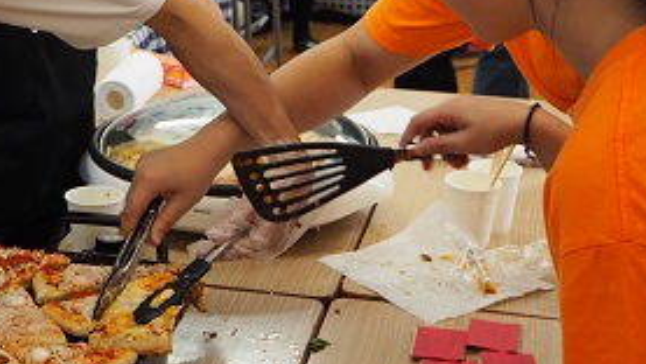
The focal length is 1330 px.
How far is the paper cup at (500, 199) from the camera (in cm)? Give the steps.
Edge pixels: (490, 168), (504, 236)
Physical size ≈ 10.1 cm
Size in pixels = √((504 - 490)² + (236 - 168)²) = 69 px
Depth = focal length · physical size / size in pixels = 1330 · 10.1 / 69 = 194.7 cm
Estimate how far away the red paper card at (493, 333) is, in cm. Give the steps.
Edge pixels: (466, 333), (521, 338)
Physical size ≈ 6.8 cm
Size in pixels = √((521 - 466)² + (338 - 333)²) = 55 px
Depth = focal length · physical size / size in pixels = 1330 · 6.8 / 55 = 164.4 cm
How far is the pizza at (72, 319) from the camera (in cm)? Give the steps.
Edge pixels: (41, 305), (95, 305)
Physical size ≈ 6.4 cm
Size in pixels = 95 - 41 = 54 px
Depth = focal length · physical size / size in pixels = 1330 · 6.4 / 54 = 157.6 cm
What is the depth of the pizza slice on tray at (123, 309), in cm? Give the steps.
Edge pixels: (93, 323), (178, 322)
Physical size ≈ 9.7 cm
Size in pixels = √((178 - 93)² + (323 - 322)²) = 85 px
Depth = focal length · physical size / size in pixels = 1330 · 9.7 / 85 = 151.8 cm
